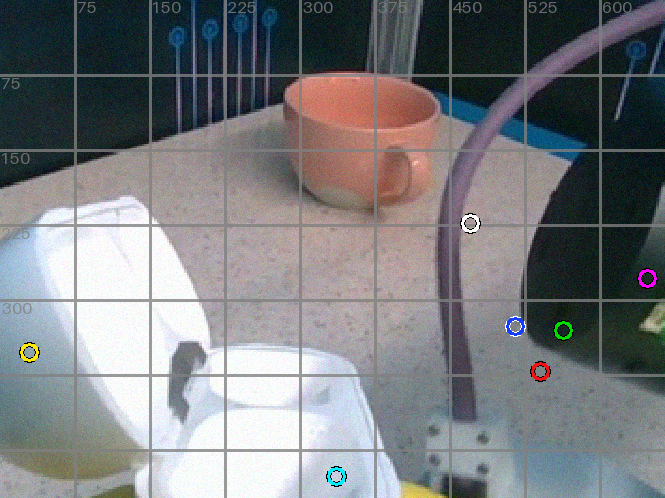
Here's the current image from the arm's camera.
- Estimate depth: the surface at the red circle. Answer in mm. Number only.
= 469
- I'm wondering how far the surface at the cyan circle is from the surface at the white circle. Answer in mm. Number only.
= 554
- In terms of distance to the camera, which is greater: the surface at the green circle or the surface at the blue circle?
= surface at the blue circle
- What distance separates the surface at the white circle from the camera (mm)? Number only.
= 613
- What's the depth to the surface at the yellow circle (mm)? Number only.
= 67
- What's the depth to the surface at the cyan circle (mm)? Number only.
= 70
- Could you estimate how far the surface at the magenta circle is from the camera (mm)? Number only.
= 160
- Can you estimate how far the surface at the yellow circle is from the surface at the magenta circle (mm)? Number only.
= 126
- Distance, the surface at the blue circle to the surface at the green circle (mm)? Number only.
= 332
